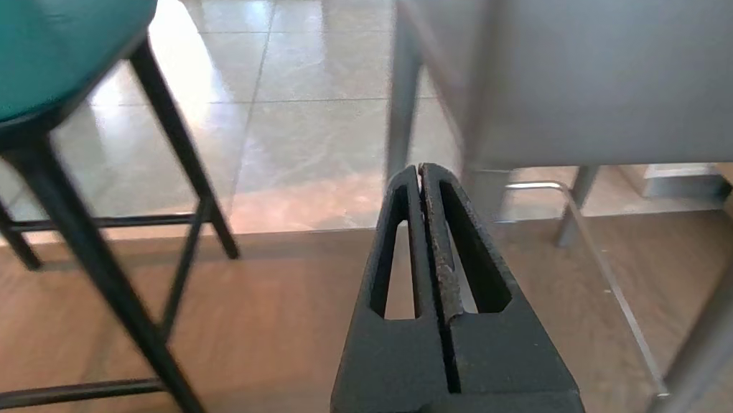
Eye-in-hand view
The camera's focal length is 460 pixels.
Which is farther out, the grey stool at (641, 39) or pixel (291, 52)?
Pixel (291, 52) lies farther out.

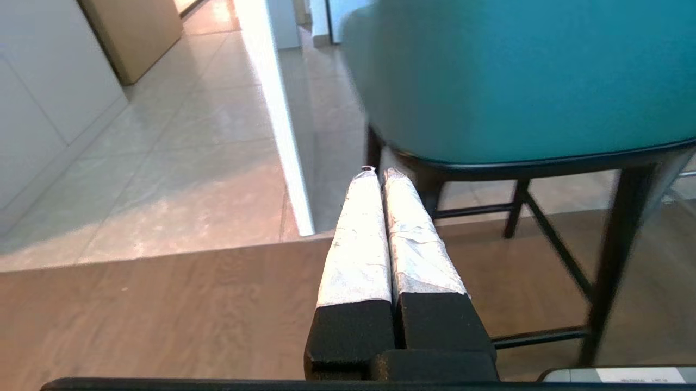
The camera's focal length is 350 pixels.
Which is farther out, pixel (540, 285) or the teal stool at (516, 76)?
Pixel (540, 285) lies farther out.

